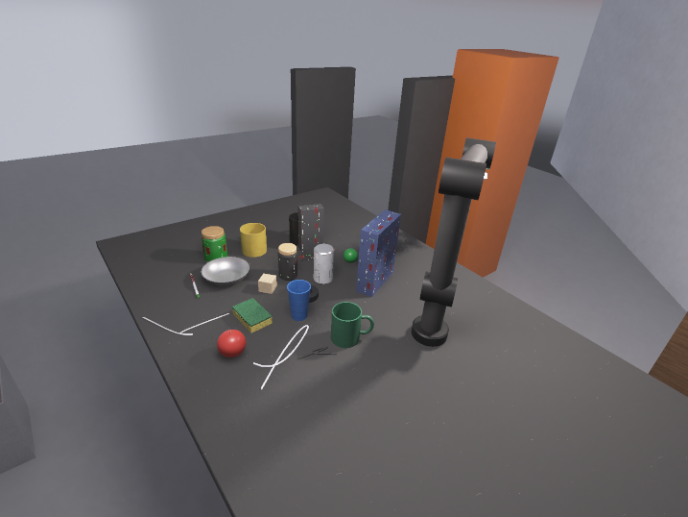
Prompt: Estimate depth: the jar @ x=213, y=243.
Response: Approximately 1.38 m.

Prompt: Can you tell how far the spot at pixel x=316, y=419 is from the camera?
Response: Approximately 0.92 m.

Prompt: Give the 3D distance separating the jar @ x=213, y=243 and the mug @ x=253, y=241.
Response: Approximately 0.14 m.

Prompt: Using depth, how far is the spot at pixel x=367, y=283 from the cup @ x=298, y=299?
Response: Approximately 0.25 m.

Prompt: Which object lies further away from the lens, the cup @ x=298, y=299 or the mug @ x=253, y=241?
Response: The mug.

